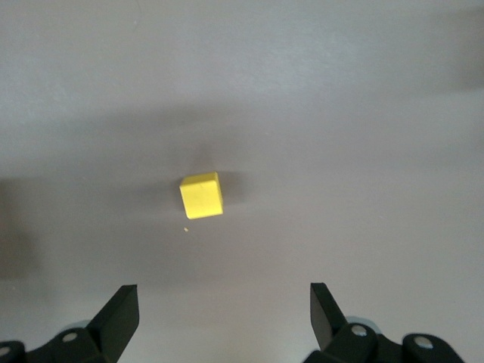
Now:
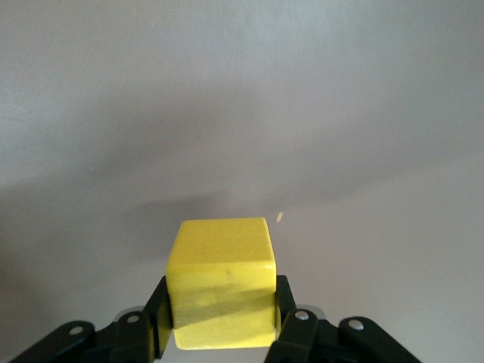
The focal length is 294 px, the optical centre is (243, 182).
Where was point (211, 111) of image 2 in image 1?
[157, 163]
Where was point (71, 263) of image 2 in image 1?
[59, 228]
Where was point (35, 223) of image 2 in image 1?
[45, 200]
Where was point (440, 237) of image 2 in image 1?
[287, 266]
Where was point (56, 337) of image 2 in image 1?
on the gripper
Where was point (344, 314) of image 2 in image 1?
[221, 303]
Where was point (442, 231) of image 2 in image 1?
[288, 263]
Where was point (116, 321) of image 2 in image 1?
on the gripper
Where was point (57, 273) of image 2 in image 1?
[49, 232]
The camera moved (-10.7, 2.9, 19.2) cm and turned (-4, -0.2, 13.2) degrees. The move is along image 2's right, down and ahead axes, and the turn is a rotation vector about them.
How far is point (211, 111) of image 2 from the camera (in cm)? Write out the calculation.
In image 1: (157, 163)
Lens distortion: small
Corrected for the turn = (157, 163) rotated by (4, 0.2, -13.2) degrees = (153, 163)
Disparity in x = 153 - 211 = -58 px
Pixels from centre = 153 - 243 = -90 px
Depth = (focal length × move right - pixels from centre × move ahead) / disparity = (294 × (-10.7) - (-90) × 19.2) / (-58) = (-3145.8 - (-1728)) / (-58) = -1417.8 / (-58) = 24.4 cm
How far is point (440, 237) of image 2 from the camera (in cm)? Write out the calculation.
In image 1: (287, 266)
Lens distortion: small
Corrected for the turn = (287, 266) rotated by (4, 0.2, -13.2) degrees = (303, 232)
Disparity in x = 303 - 440 = -137 px
Pixels from centre = 303 - 243 = 60 px
Depth = (focal length × move right - pixels from centre × move ahead) / disparity = (294 × (-10.7) - 60 × 19.2) / (-137) = (-3145.8 - 1152) / (-137) = -4297.8 / (-137) = 31.4 cm
